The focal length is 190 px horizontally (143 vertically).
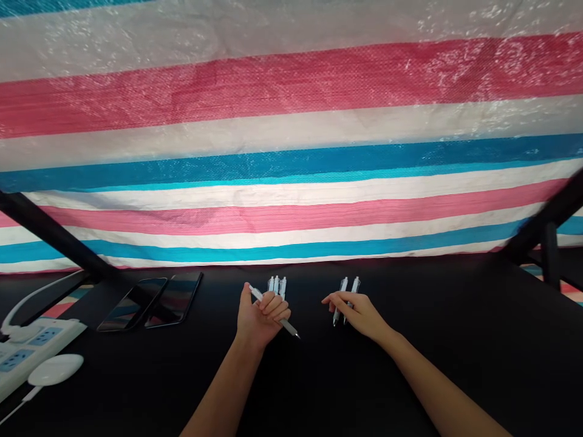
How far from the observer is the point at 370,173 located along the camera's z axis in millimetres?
300

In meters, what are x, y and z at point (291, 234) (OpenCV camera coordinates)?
(0.001, 0.043, 0.399)

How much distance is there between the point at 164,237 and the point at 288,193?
30.0cm

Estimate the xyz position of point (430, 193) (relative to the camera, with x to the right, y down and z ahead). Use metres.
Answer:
(0.251, -0.061, 0.332)

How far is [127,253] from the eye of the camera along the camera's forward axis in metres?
0.52

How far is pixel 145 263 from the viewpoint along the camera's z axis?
1.776 feet

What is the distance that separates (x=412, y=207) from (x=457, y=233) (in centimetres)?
20.1

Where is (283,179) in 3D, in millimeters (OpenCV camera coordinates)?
(-12, -85, 319)

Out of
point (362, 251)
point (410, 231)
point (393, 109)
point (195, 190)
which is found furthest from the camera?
point (362, 251)

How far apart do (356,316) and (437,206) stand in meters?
0.30

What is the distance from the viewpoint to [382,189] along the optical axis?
1.062 ft

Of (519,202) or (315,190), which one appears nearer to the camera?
(315,190)

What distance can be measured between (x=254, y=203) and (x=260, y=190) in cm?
3.7

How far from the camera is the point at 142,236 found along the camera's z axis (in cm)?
43.4

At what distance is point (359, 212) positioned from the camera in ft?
1.19

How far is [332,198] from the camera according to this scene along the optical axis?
33.7cm

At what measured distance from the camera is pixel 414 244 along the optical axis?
0.45 m

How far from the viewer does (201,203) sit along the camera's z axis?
0.38 metres

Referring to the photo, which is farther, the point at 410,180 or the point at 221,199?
the point at 221,199

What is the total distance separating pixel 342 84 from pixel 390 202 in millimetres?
242

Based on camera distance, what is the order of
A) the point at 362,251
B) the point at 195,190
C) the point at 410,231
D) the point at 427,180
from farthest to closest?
1. the point at 362,251
2. the point at 410,231
3. the point at 195,190
4. the point at 427,180

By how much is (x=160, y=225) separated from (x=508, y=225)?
801 millimetres

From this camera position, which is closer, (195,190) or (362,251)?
(195,190)
